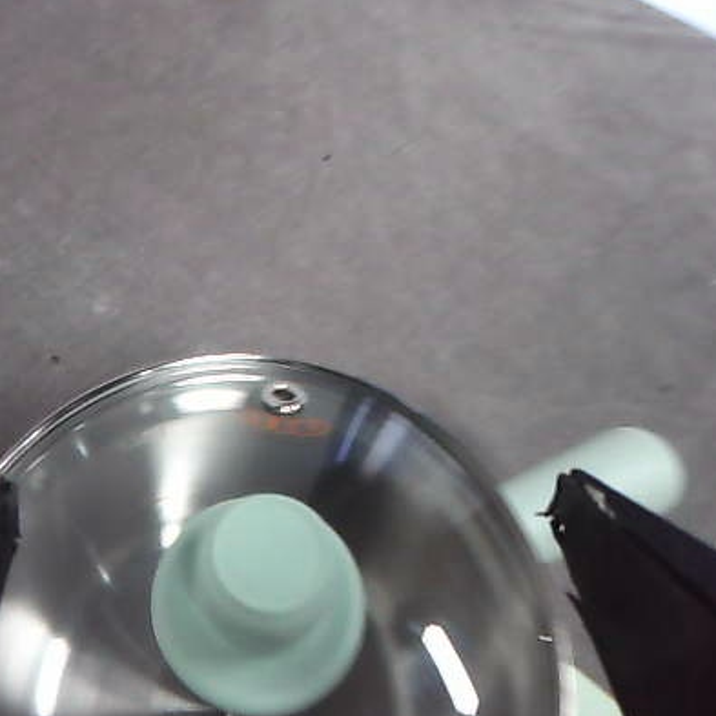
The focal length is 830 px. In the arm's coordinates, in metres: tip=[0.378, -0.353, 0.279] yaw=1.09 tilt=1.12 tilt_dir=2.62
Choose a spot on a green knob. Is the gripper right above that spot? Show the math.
Green knob: at (255, 602)
Spot straight below the gripper: (266, 689)
Offset right in the image: about -0.003 m
Offset up in the image: about 0.011 m
Image right, in the arm's axes = (cos(yaw), sin(yaw)) = (cos(1.09), sin(1.09)) = (0.462, 0.887)
Image up, in the arm's axes = (-sin(yaw), cos(yaw)) = (-0.887, 0.462)
Move = offset right * image right + offset up * image up = -0.003 * (0.462, 0.887) + 0.011 * (-0.887, 0.462) = (-0.011, 0.002) m
New position = tip + move = (0.378, -0.353) + (-0.011, 0.002) = (0.367, -0.351) m
Distance to move = sqrt((-0.011)^2 + 0.002^2) = 0.011 m
Lined up (within 0.02 m)? 0.011 < 0.02, so yes
